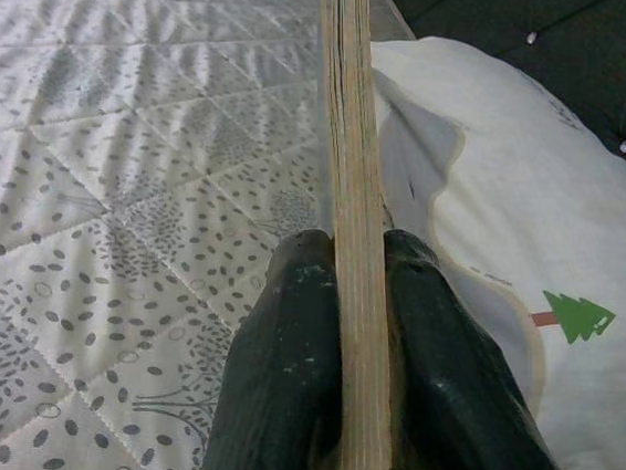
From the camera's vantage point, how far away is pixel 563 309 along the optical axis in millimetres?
324

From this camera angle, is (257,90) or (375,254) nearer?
(375,254)

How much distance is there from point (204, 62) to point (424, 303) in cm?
54.5

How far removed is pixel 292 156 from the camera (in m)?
0.502

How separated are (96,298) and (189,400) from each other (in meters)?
0.089

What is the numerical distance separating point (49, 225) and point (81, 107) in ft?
0.450

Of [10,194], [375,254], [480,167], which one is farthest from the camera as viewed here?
[480,167]

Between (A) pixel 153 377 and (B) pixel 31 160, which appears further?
(B) pixel 31 160

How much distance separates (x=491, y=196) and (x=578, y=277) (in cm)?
9.8

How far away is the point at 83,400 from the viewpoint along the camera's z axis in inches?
9.81

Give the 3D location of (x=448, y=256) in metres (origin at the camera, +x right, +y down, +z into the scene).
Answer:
(0.118, 0.018, 0.391)

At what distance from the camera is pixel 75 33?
0.459 meters

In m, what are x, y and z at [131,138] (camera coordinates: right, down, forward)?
(-0.161, -0.085, 0.398)

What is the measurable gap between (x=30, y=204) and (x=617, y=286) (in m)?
0.430

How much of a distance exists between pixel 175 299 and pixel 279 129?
27.4cm

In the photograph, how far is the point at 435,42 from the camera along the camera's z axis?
60.4 cm

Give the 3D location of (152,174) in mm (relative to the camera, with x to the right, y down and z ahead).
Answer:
(-136, -52, 381)

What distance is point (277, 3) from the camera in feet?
2.570

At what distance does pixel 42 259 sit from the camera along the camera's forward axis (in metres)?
0.290

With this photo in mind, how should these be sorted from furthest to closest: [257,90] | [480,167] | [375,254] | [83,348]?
[257,90] > [480,167] > [83,348] > [375,254]

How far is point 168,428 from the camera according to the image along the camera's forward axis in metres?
0.260

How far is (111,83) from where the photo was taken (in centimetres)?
43.4

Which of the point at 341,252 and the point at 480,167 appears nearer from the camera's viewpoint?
the point at 341,252
